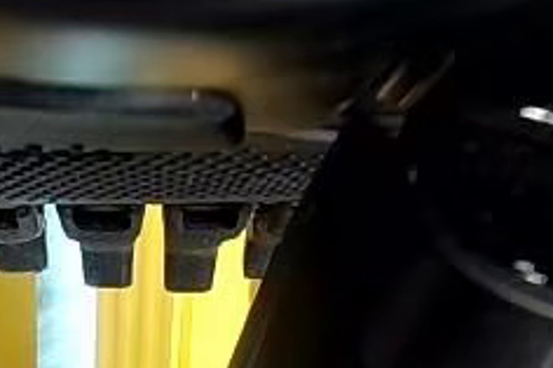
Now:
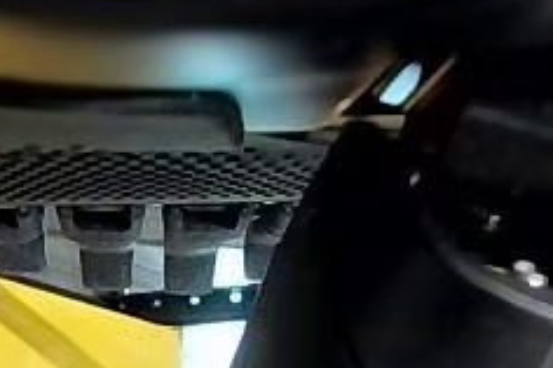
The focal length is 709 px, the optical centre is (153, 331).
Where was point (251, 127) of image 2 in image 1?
on the gripper
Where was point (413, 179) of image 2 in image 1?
on the gripper
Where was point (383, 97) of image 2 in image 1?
on the gripper
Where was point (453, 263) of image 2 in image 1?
on the gripper
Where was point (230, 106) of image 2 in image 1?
on the gripper
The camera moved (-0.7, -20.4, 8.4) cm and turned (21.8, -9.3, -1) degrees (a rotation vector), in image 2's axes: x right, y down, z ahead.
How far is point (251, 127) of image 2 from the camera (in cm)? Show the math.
In image 1: it moves with the camera, so can't triangulate
Depth ≈ 6.7 cm
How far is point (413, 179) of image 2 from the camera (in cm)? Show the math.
In image 1: it moves with the camera, so can't triangulate
Depth ≈ 6.3 cm
